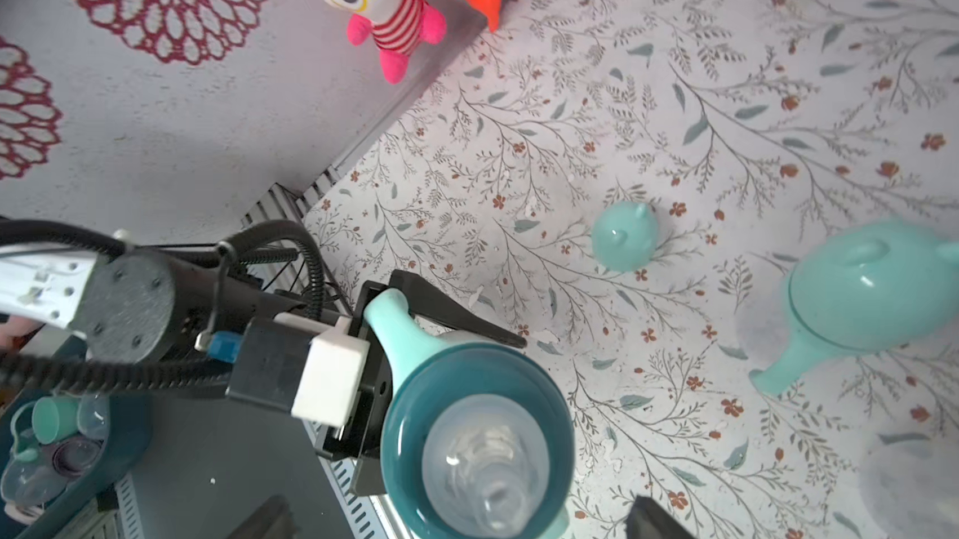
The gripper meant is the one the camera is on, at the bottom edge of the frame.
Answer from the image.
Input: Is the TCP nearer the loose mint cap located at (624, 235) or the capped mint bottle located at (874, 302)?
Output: capped mint bottle
